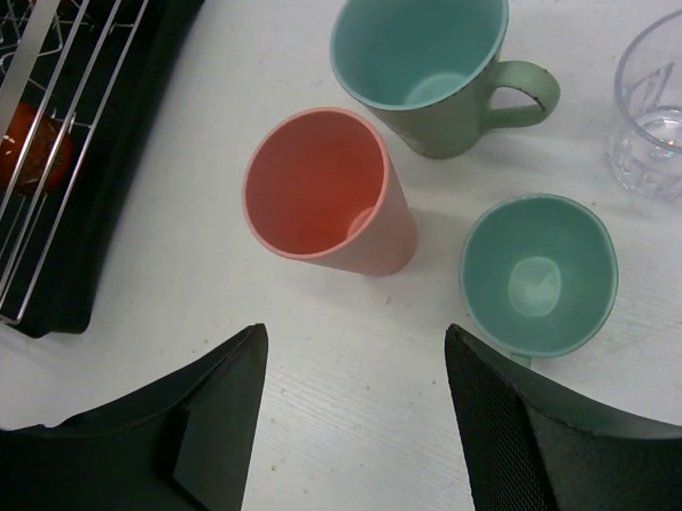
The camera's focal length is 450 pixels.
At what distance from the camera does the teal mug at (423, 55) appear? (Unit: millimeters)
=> about 339mm
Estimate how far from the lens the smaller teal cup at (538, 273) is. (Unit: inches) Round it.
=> about 12in
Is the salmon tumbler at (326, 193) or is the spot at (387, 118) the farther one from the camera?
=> the salmon tumbler at (326, 193)
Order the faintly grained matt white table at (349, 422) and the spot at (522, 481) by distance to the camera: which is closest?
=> the spot at (522, 481)
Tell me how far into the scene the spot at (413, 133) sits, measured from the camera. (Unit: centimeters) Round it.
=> about 30cm
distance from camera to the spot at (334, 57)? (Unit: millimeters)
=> about 280mm
